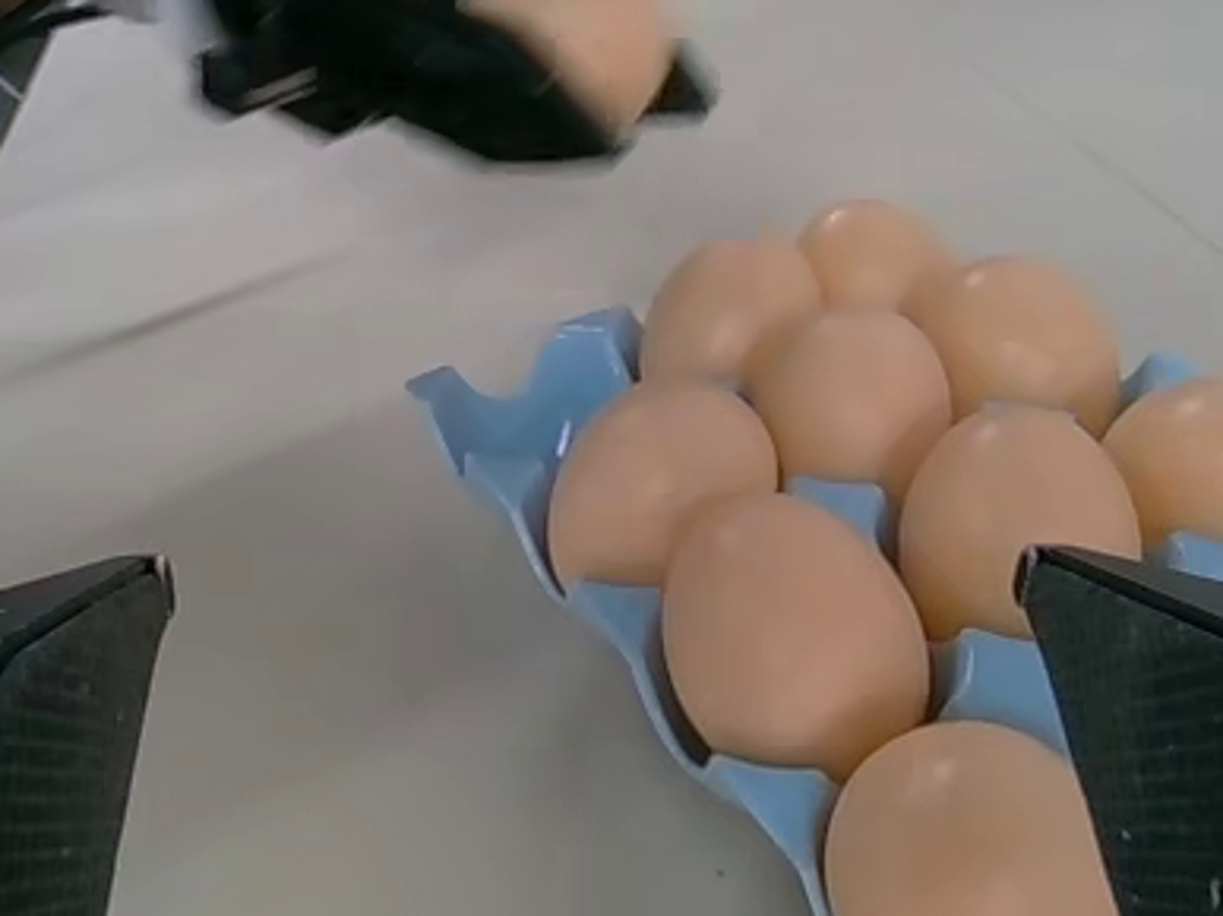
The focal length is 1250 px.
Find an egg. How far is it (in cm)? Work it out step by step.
Position in the image: (791, 633)
Edges: (683, 705), (888, 569)
Apparent span = sqrt((888 - 683)^2 + (705 - 569)^2) = 246 px
True span ≈ 4.0 cm
Distance from the camera = focal length * true span / apparent span = 1250 * 4.0 / 246 = 20.3 cm
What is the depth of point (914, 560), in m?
0.22
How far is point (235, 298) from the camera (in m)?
0.39
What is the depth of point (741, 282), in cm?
28.5
